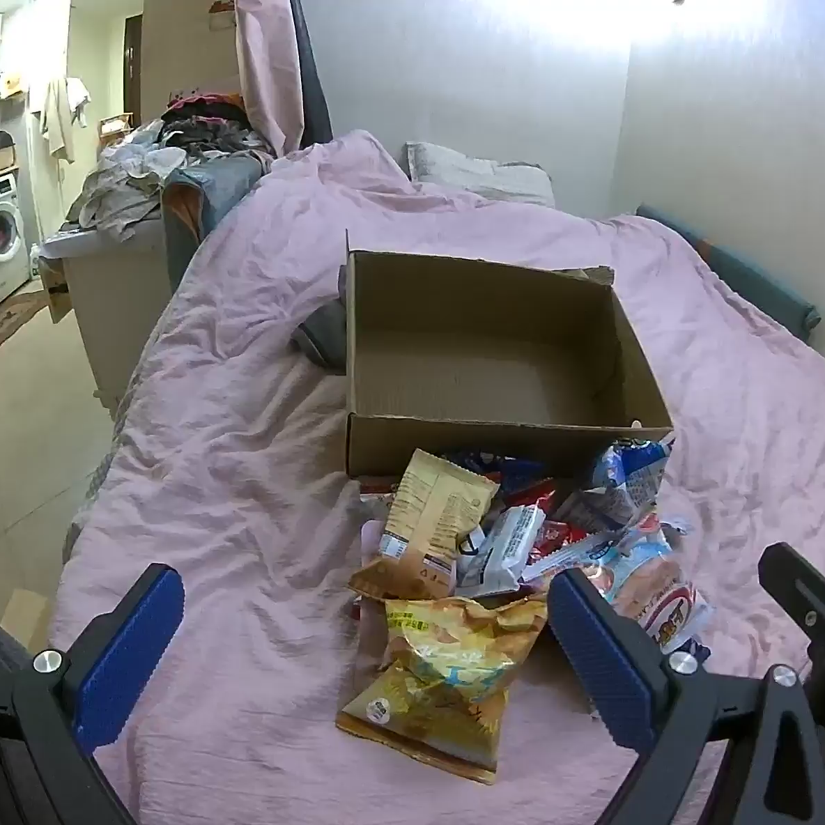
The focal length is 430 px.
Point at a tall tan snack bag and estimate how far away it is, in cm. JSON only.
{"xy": [440, 501], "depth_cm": 26.6}
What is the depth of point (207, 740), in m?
0.18
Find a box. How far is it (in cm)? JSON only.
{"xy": [464, 353], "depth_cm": 44.7}
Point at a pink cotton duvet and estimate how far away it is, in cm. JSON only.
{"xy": [231, 762], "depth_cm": 17.3}
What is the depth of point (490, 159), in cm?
146.1
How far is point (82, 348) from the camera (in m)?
1.39
